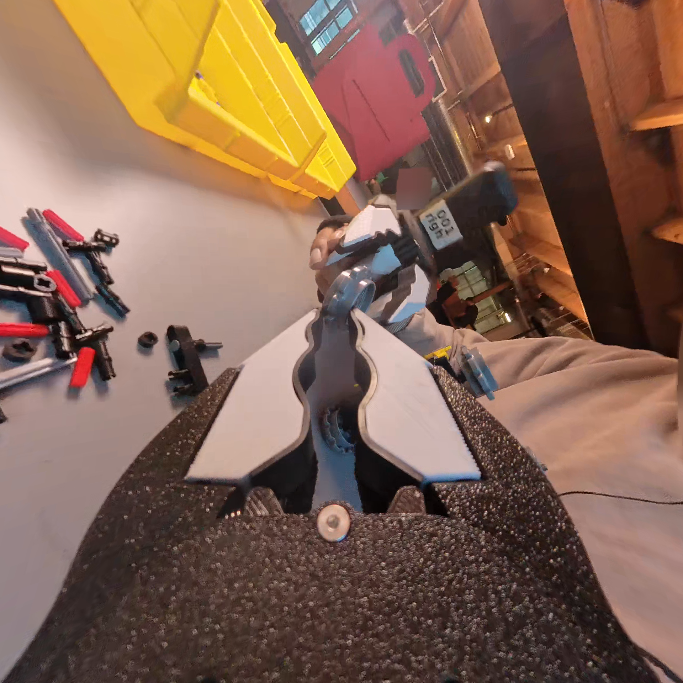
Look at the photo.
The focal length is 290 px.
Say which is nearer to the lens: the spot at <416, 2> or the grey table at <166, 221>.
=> The grey table at <166, 221>.
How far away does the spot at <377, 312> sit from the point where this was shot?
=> 0.222 m.
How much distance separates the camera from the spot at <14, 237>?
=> 0.111 m.
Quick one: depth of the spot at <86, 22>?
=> 0.194 m.
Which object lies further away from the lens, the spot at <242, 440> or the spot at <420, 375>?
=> The spot at <420, 375>.
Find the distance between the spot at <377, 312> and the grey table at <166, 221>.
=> 0.160 m.
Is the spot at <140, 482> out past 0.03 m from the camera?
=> Yes.
